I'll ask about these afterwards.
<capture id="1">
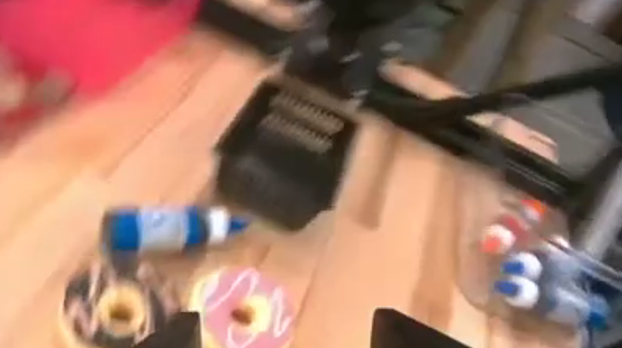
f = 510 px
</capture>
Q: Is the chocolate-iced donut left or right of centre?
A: left
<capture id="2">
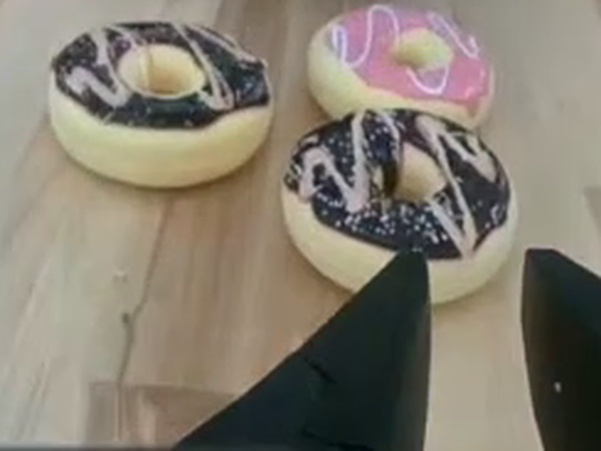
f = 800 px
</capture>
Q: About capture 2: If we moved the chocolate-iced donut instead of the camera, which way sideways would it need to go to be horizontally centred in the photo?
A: left
